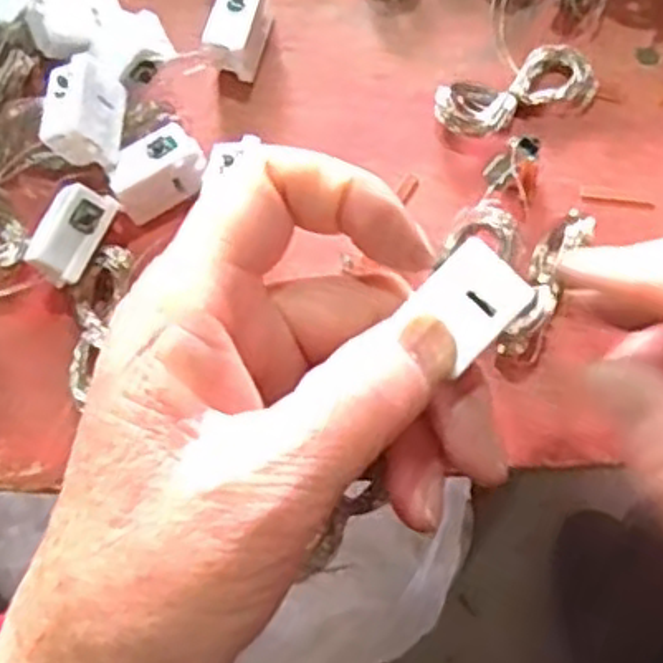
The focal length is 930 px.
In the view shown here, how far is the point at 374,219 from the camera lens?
0.202 metres

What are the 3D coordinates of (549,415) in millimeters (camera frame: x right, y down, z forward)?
(59, 23, 249)

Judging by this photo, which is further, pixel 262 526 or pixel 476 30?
pixel 476 30

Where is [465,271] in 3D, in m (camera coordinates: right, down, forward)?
(0.029, -0.013, 0.201)

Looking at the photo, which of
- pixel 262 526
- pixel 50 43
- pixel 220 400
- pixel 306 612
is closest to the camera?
pixel 262 526

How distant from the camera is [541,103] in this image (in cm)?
28.1

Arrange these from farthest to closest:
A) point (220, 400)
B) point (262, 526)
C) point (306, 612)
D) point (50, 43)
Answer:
point (306, 612) → point (50, 43) → point (220, 400) → point (262, 526)

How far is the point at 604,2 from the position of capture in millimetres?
291

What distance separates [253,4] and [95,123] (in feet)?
0.205

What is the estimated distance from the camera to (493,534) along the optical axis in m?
0.754

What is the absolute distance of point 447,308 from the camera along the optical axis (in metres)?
0.199

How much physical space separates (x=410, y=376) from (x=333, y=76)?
14.3 cm

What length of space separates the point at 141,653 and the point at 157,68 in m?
0.174

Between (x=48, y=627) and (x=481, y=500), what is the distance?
619 millimetres

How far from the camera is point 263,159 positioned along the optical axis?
0.658ft

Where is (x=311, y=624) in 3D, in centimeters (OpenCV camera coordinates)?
(-1.2, 19.2, 62.2)

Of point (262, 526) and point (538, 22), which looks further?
point (538, 22)

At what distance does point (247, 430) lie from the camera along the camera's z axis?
0.178m

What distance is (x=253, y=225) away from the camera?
19.8cm

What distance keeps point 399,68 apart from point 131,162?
0.291ft

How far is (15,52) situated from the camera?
0.936ft

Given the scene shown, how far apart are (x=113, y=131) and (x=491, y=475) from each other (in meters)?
0.146

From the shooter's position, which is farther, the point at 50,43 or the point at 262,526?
the point at 50,43
